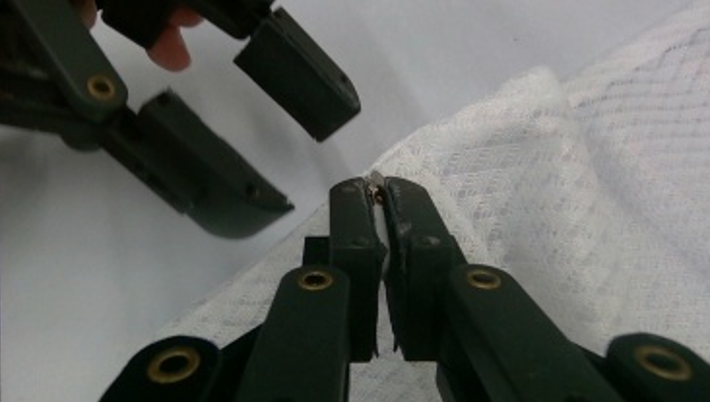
Taking depth into account, what's the distance between the point at (662, 389) and the point at (210, 41)? Reply in plain English.
About 248 millimeters.
Taking depth into account, what's the distance between the point at (689, 92) and the point at (185, 33)? Reply in plain English.
About 247 millimeters.
Taking depth into account, what's the distance between the point at (474, 268) and the point at (235, 37)? Reply in plain English.
About 107 millimeters.
Camera distance of the point at (662, 389)? Reply in plain English.
Somewhere near 51 millimeters.
Which is the more faraway one, the point at (235, 37) or the point at (474, 268)? Reply in plain English.
The point at (235, 37) is more distant.
What's the front-to-back distance from the point at (689, 92) to the point at (185, 33), relative to the camera? Reply in plain English.
by 94 millimeters
Does the point at (210, 41) appear closer to the camera than the point at (125, 179) in this picture? Reply YES or NO.
NO
